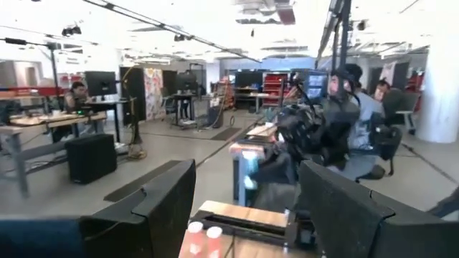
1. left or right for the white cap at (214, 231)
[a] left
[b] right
[a] left
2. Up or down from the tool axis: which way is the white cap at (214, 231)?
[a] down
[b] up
[a] down
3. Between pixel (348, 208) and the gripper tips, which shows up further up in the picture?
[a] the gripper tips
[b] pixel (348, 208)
[a] the gripper tips
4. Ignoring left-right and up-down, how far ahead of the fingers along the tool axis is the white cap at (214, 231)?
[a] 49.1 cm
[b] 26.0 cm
[b] 26.0 cm
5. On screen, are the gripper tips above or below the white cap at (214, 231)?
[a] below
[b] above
[b] above
